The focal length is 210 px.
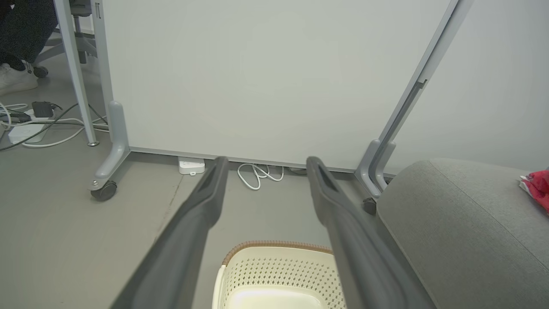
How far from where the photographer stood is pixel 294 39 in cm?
60.9

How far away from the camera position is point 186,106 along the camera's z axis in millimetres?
678

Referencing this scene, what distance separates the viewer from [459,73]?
0.730 meters

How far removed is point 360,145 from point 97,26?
36.91 inches

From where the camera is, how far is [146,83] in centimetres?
62.3

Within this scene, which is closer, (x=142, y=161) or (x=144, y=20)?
(x=144, y=20)

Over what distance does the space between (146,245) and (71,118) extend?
77.3 centimetres

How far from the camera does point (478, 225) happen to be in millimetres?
401

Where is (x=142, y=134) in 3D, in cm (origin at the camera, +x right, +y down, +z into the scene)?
(-45.7, -5.0, 71.0)

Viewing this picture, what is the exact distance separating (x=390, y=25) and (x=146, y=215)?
0.922m

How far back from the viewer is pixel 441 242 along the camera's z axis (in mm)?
453

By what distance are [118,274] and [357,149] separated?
0.866 m

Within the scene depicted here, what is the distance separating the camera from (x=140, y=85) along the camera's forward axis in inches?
24.53

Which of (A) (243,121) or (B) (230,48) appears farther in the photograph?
(A) (243,121)

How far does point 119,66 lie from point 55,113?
0.594 m

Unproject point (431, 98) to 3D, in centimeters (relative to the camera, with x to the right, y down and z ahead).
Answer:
(59.4, -18.9, 77.7)

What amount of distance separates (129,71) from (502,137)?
1.534 m

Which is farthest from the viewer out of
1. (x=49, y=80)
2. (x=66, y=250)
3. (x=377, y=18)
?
(x=49, y=80)

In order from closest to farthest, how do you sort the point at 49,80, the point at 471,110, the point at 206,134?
1. the point at 206,134
2. the point at 471,110
3. the point at 49,80

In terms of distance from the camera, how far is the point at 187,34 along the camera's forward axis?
0.567 metres

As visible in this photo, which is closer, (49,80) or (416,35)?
(416,35)

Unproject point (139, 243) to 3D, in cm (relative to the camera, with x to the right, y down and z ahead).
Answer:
(-35.3, 24.8, 53.4)

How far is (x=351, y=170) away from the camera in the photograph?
3.066ft
